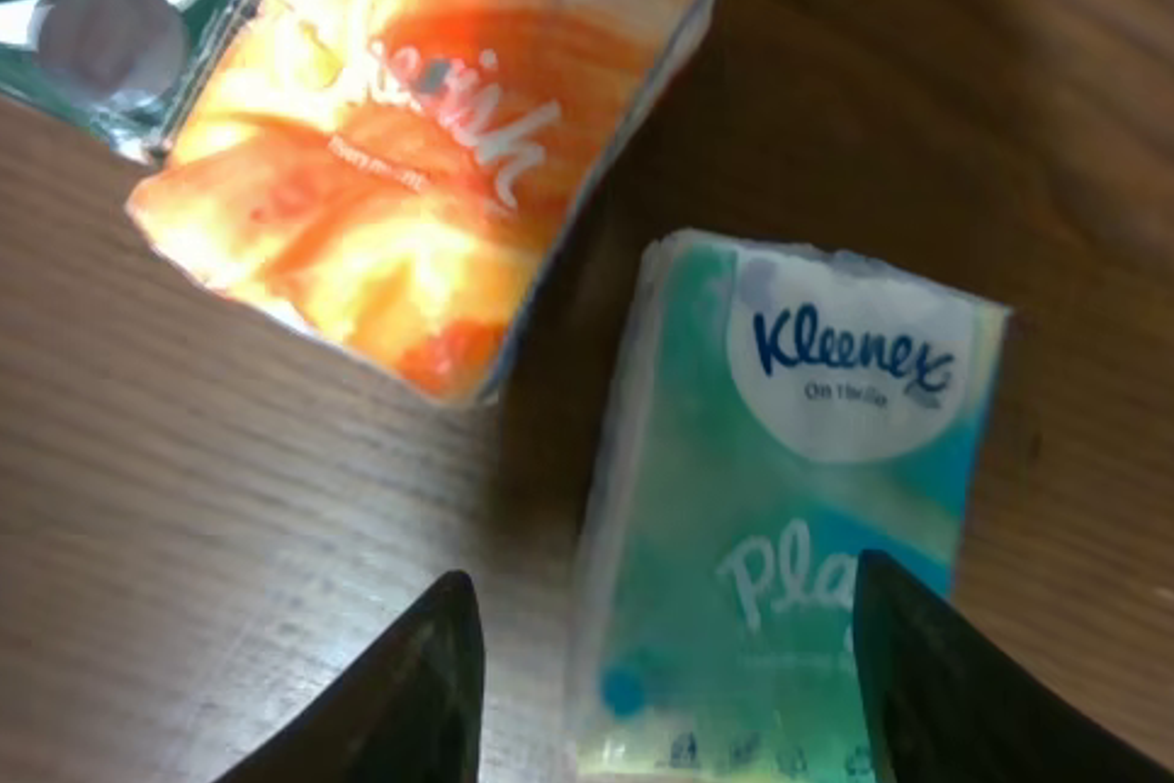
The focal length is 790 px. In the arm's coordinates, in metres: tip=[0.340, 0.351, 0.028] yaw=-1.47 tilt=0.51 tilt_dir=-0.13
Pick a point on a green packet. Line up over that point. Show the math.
Green packet: at (74, 8)
Spot straight below the gripper: (640, 623)
Gap right in the picture ≈ -0.070 m
Gap up in the picture ≈ 0.076 m
Picture right, in the arm's axes = (cos(yaw), sin(yaw)) = (cos(-1.47), sin(-1.47)) = (0.101, -0.995)
Picture up, in the arm's axes = (-sin(yaw), cos(yaw)) = (0.995, 0.101)
Move = gap right × picture right + gap up × picture up = -0.070 × (0.101, -0.995) + 0.076 × (0.995, 0.101) = (0.069, 0.077) m
Target = tip + move = (0.340, 0.351) + (0.069, 0.077) = (0.409, 0.428) m
Distance to move = √(0.069² + 0.077²) = 0.103 m
Lined up already (within 0.02 m)? 0.103 ≥ 0.02, so no
